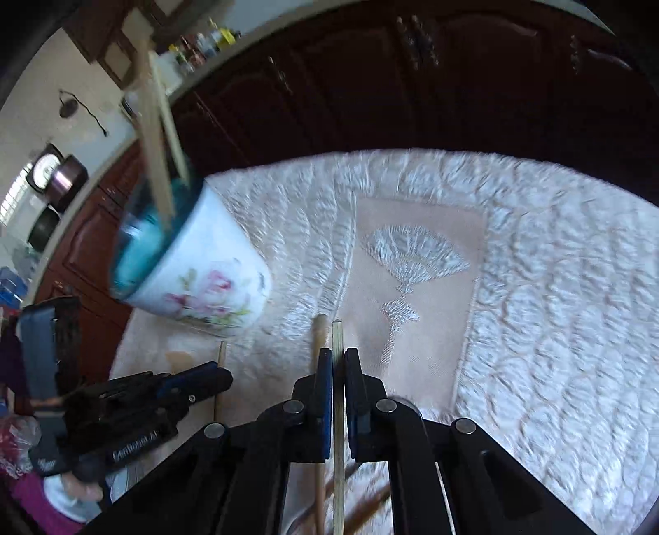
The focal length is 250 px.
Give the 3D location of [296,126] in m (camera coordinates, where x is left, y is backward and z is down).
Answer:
(0.124, -0.740, -0.575)

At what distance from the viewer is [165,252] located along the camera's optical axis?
12.5 centimetres

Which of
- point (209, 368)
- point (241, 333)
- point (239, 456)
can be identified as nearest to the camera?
point (239, 456)

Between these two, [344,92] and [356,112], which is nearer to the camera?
[344,92]

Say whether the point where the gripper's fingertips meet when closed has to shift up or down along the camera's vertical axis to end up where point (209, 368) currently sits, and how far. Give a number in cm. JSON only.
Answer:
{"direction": "down", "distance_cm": 2.2}

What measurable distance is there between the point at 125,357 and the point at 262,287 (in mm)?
288

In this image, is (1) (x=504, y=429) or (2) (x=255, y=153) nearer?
(1) (x=504, y=429)

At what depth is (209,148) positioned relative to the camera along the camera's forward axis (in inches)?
36.51

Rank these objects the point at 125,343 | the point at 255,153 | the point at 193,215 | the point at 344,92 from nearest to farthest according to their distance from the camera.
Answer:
the point at 193,215
the point at 125,343
the point at 344,92
the point at 255,153

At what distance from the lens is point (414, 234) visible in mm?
167

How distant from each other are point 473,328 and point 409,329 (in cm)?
4.2

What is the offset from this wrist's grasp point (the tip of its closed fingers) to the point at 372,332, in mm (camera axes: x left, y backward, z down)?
(-26, -40, -10)

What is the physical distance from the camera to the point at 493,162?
132 mm

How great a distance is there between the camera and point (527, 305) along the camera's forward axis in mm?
124

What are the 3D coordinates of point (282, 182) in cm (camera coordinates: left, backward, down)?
(4.7, -22.4, -10.5)

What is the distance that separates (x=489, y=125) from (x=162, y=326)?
848 mm

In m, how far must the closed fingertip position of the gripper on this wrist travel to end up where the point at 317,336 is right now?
0.057

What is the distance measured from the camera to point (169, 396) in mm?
127

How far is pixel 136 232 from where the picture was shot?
0.375ft

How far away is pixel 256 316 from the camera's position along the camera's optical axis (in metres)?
0.219

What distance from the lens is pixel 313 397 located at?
85 mm

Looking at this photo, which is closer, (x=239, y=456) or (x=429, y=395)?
(x=239, y=456)

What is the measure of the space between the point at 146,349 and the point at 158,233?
23.5cm

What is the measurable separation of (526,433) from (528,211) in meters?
0.137

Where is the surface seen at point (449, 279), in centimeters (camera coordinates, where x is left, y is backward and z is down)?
(-7.7, -15.4, -0.9)

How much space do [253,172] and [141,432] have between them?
0.266 metres

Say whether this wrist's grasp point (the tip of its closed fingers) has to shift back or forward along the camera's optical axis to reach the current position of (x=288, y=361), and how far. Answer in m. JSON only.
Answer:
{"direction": "forward", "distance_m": 0.055}
